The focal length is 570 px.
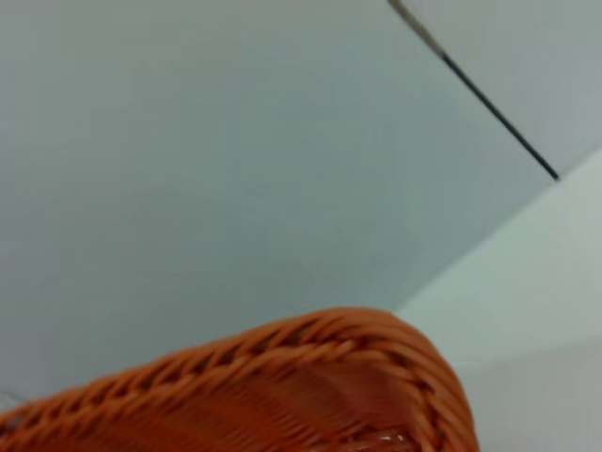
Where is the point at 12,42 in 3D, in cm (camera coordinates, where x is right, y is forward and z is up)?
(-16.9, 33.1, 10.6)

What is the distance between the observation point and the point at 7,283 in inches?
14.52

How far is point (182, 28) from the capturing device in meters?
0.346

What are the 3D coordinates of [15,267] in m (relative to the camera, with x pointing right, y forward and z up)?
(-0.185, 0.365, -0.026)

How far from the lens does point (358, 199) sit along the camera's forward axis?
0.397m

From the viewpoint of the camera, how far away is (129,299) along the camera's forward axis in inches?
15.27

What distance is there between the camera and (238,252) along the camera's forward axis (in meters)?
0.388

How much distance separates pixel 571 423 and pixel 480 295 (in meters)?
0.111

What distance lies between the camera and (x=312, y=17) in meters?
0.359

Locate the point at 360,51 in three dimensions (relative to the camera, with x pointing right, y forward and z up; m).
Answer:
(0.035, 0.370, 0.114)

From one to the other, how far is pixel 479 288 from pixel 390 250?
0.068 metres

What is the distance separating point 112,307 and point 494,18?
32.1cm

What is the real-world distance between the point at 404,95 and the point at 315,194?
90mm

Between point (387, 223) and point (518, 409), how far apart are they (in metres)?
0.146

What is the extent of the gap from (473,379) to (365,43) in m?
0.226

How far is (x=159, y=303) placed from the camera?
0.393m

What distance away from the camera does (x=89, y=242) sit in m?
0.370

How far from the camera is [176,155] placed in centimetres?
36.8
